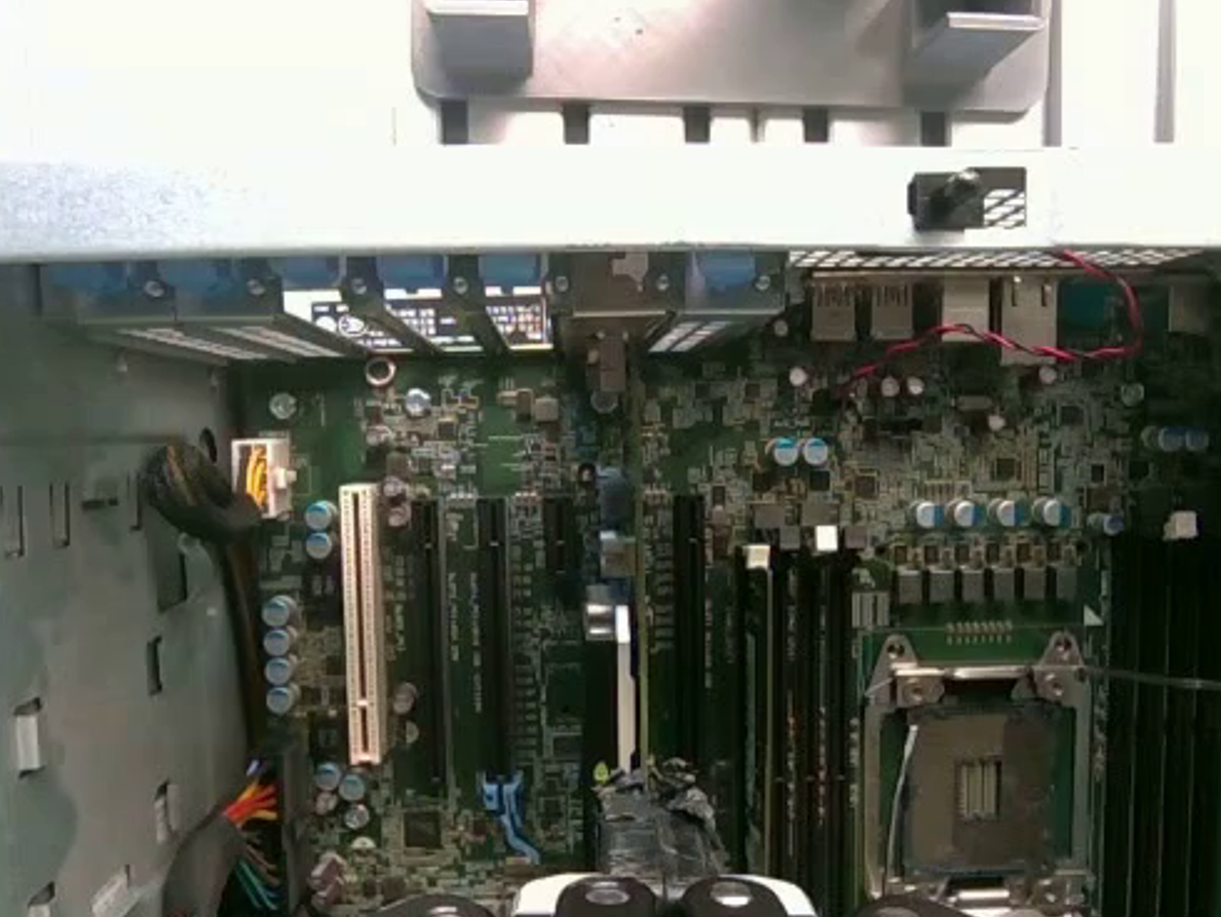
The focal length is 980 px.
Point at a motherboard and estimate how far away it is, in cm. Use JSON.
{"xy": [781, 574], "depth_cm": 31.4}
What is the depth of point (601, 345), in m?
0.25
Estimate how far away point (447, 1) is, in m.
0.28
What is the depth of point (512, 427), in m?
0.31
